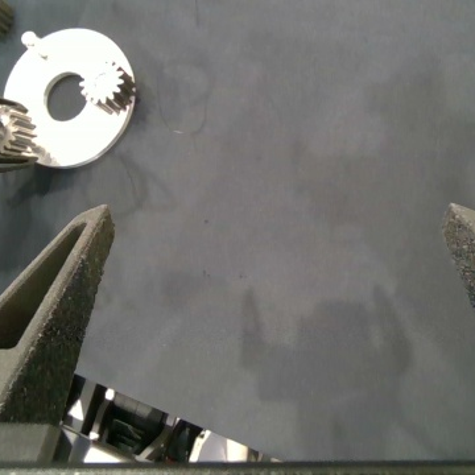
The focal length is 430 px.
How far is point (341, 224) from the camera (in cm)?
35.4
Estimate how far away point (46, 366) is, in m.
0.08
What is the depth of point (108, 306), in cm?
38.6
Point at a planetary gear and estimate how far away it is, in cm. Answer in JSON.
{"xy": [8, 133], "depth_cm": 37.9}
